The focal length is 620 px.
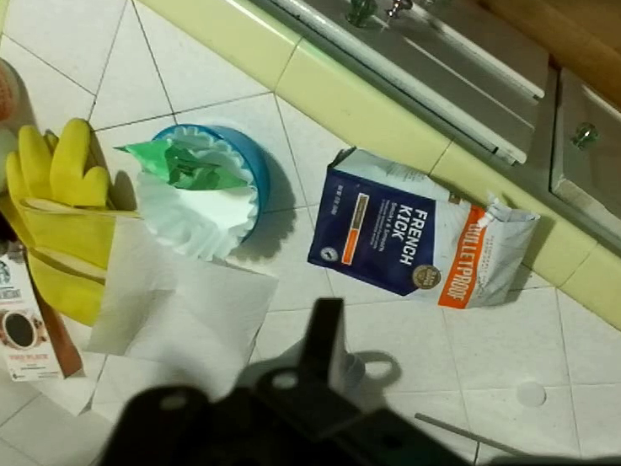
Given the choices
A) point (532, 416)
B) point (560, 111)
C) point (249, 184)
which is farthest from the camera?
point (560, 111)

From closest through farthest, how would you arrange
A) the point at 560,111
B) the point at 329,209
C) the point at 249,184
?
the point at 329,209, the point at 249,184, the point at 560,111

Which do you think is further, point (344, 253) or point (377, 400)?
point (377, 400)

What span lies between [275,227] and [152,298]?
0.177m

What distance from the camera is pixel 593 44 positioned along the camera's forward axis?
125.2 centimetres

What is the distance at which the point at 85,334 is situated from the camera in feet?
2.544

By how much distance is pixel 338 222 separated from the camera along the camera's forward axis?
507 millimetres

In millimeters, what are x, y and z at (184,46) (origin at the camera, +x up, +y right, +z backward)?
(168, -111, -586)

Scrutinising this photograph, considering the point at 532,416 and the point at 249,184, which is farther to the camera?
the point at 532,416

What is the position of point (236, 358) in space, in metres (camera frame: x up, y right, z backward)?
(-0.143, -0.083, -0.714)

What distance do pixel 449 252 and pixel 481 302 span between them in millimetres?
59

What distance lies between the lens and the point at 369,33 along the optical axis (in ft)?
2.192

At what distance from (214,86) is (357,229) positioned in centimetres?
20.1

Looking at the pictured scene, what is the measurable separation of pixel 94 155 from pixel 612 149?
2.270 feet

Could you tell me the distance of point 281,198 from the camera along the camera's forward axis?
61.1cm

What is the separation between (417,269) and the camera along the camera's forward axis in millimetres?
504

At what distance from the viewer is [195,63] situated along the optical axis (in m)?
0.588

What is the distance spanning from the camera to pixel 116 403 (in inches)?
32.63

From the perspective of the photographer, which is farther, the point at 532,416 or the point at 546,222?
the point at 532,416

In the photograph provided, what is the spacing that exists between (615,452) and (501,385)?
132 millimetres

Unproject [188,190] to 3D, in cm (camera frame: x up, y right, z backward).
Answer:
(3.7, -10.3, -55.3)

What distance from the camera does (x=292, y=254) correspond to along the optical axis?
632 mm

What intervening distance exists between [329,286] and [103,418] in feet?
1.352
